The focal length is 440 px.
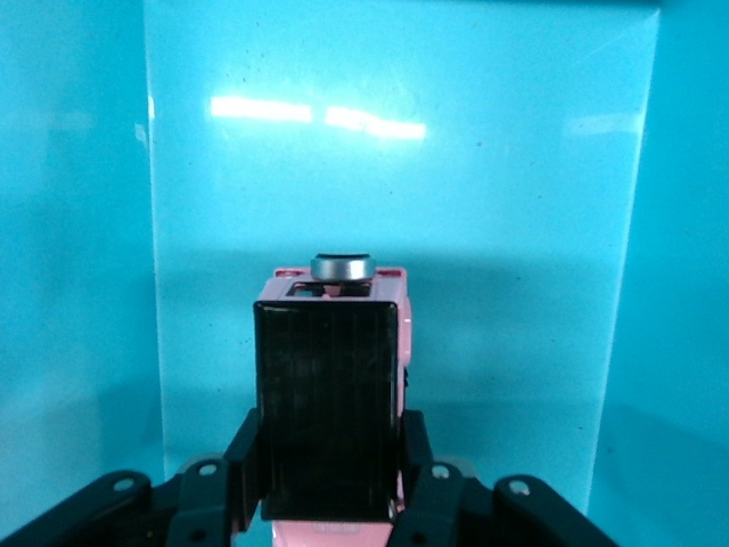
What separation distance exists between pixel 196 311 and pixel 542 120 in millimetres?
177

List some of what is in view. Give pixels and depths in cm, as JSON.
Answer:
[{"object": "toy", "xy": [332, 388], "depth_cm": 13.4}]

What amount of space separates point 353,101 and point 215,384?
5.69 inches

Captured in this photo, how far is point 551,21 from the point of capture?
0.18m

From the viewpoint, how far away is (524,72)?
0.19m

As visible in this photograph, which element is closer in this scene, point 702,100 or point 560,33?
point 702,100

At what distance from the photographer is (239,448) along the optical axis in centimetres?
13.0

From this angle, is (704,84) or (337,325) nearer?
(337,325)

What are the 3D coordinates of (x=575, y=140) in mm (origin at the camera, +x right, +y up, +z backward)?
(92, 59, -192)

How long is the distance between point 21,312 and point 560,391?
0.22 metres

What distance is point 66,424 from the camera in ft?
0.50

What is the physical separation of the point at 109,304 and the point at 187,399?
64 millimetres

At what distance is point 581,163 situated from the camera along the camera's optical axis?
194 millimetres

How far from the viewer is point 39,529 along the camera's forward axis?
94mm

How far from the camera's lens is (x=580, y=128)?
191 millimetres

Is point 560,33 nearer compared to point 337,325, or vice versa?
point 337,325

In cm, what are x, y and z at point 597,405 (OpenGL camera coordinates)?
(11.3, -6.4, -21.6)

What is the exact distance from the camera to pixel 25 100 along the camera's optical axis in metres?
0.13
